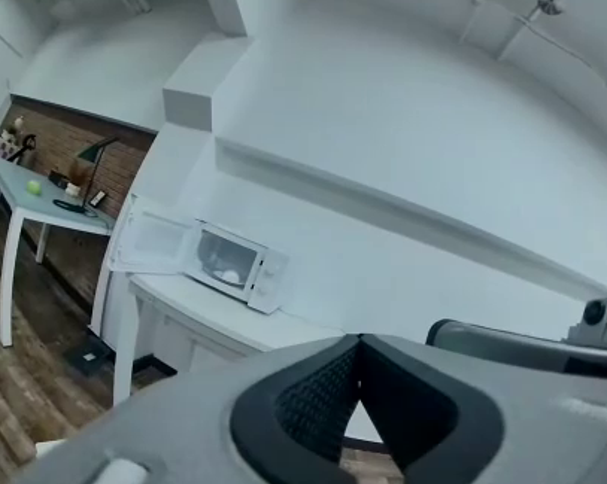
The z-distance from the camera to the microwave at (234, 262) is 1.147 meters.
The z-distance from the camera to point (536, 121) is 0.998 meters.
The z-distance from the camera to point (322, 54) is 1.274 meters.
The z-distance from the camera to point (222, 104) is 1.210 meters.
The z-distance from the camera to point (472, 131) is 1.070 meters.
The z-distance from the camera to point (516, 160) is 1.002 meters.
